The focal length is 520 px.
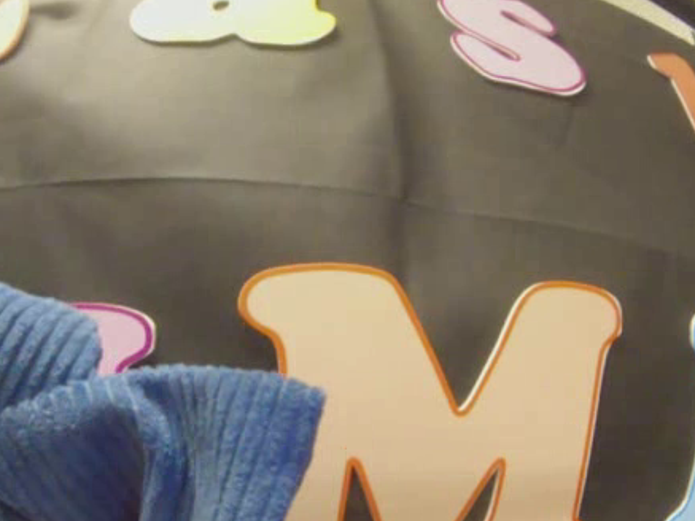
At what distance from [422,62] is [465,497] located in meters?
0.518

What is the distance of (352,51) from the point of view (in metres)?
0.557

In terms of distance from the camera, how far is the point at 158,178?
0.428 meters

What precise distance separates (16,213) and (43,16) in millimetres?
382

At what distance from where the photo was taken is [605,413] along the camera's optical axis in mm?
411

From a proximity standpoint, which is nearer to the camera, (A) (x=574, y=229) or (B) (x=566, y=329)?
(B) (x=566, y=329)

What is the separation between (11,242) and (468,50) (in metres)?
0.594

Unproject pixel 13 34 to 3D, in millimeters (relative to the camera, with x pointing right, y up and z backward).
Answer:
(-387, 377, -513)

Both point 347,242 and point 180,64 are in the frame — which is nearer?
point 347,242

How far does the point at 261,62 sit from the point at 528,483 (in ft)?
1.729

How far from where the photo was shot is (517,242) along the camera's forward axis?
46.1 centimetres

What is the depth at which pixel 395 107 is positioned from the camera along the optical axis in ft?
1.716

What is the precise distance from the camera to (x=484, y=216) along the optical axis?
467 mm

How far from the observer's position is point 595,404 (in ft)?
1.340

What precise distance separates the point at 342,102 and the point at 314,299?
257 mm

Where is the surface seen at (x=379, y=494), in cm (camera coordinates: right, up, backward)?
(3.3, -18.9, -34.0)

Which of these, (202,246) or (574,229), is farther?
(574,229)

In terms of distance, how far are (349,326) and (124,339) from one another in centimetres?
17.2

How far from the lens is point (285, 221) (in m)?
0.424

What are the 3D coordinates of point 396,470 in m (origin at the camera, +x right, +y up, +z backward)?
(0.045, -0.170, -0.348)

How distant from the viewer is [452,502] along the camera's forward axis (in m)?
0.352
